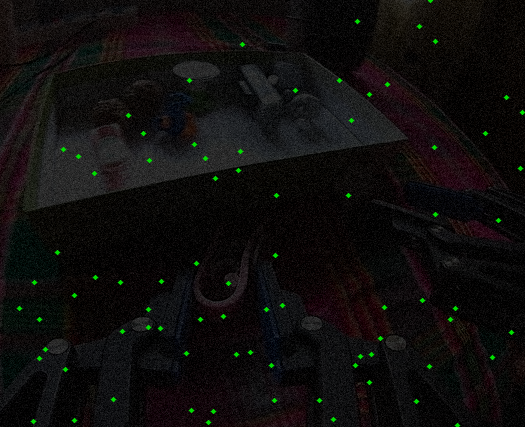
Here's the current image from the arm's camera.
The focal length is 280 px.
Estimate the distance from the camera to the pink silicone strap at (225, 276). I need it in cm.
approx. 11.8 centimetres
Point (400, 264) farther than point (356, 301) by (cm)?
approx. 2.3 centimetres
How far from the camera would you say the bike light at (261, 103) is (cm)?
approx. 19.0 centimetres
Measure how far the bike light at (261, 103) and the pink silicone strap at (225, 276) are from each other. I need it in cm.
approx. 12.8 centimetres
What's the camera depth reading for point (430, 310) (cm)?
approx. 14.5 centimetres
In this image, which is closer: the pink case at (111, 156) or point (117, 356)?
point (117, 356)
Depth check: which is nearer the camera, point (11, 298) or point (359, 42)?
point (11, 298)
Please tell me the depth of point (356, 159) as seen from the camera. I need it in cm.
approx. 17.0 centimetres
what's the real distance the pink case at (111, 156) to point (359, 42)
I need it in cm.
approx. 33.0 centimetres
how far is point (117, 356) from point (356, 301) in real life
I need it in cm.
approx. 11.8 centimetres
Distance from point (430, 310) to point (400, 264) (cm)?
approx. 3.7 centimetres
